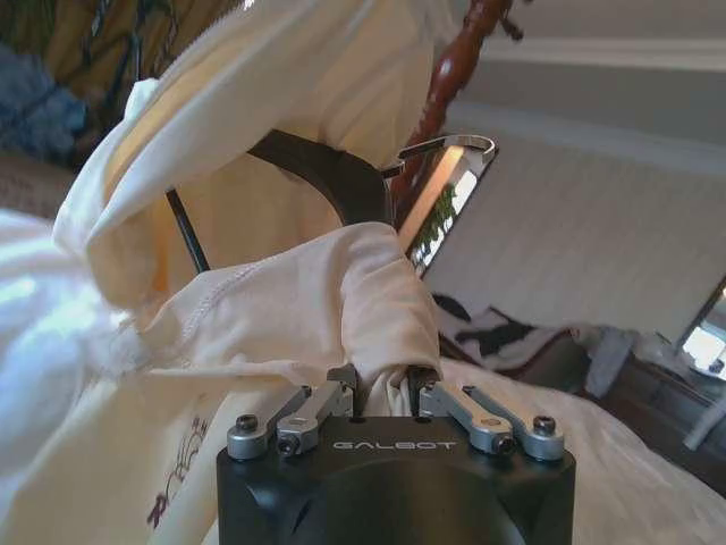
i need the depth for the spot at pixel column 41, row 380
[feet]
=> Around 1.0 ft
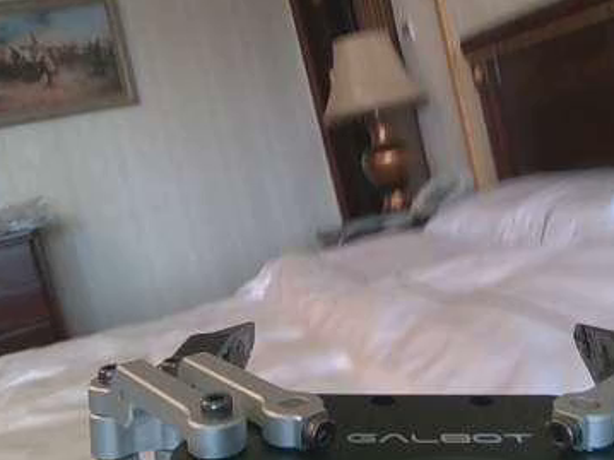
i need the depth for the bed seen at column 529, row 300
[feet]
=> Around 2.8 ft
